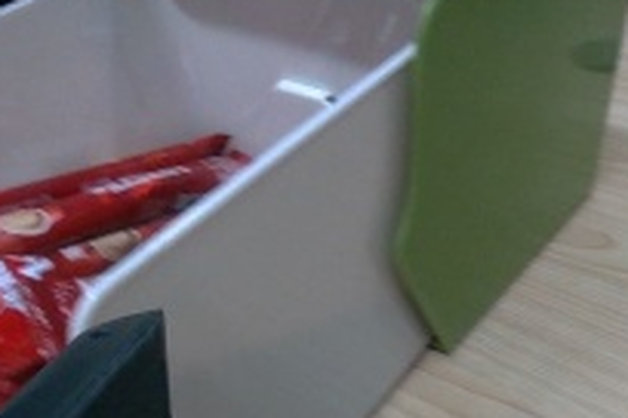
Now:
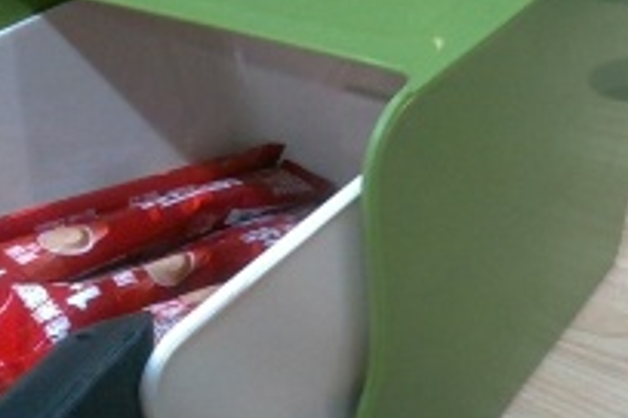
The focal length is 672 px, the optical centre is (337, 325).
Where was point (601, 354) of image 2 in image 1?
[578, 261]
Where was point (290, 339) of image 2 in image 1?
[356, 166]
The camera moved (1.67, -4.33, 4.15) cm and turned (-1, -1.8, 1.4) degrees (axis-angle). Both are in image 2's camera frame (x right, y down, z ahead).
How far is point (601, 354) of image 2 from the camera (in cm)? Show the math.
Match in image 1: (578, 261)
Lens distortion: small
Corrected for the turn = (578, 261) rotated by (1, 1.8, -1.4) degrees = (601, 242)
Disparity in y = 242 − 354 = -112 px
Pixels from centre = 242 − 325 = -83 px
Depth = (focal length × move down − pixels from centre × move ahead) / disparity = (672 × (-4.33) − (-83) × 4.15) / (-112) = (-2909.76 − (-344.45)) / (-112) = -2565.31 / (-112) = 22.9 cm
